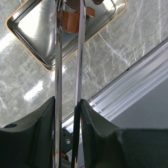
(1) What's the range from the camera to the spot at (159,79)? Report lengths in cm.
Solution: 38.6 cm
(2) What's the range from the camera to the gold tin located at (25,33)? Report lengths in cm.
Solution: 26.6 cm
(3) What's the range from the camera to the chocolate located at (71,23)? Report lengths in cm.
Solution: 26.5 cm
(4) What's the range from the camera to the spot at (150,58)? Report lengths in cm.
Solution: 35.8 cm
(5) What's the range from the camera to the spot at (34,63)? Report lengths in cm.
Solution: 29.3 cm
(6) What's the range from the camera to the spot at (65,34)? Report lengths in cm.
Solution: 28.6 cm
